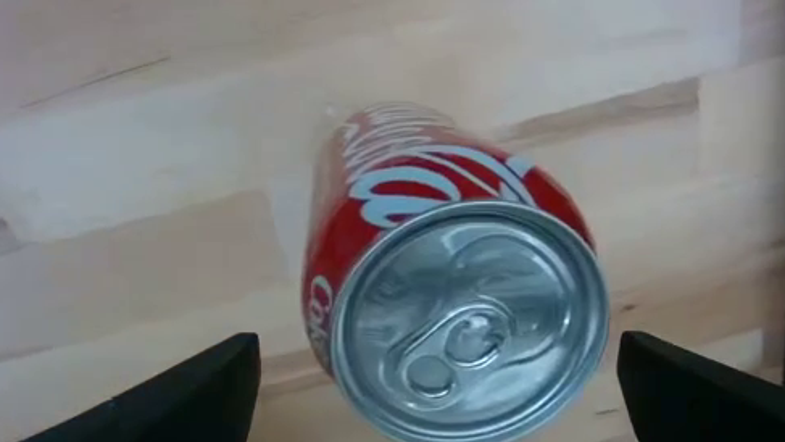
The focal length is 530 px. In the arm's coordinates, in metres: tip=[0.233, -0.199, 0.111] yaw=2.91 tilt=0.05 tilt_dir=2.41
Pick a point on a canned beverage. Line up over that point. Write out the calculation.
Canned beverage: pixel (455, 291)
Spot straight below the gripper: (453, 360)
Gap right in the image ≈ -0.001 m
Gap up in the image ≈ 0.018 m
Image right, in the arm's axes = (cos(yaw), sin(yaw)) = (cos(2.91), sin(2.91)) = (-0.973, 0.230)
Image up, in the arm's axes = (-sin(yaw), cos(yaw)) = (-0.230, -0.973)
Move = gap right · image right + gap up · image up = -0.001 · (-0.973, 0.230) + 0.018 · (-0.230, -0.973) = (-0.003, -0.018) m
Target = tip + move = (0.233, -0.199) + (-0.003, -0.018) = (0.230, -0.217) m
Length of the move = √((-0.003)² + (-0.018)²) = 0.018 m
Lined up before moving (within 0.02 m)? 0.018 < 0.02, so yes
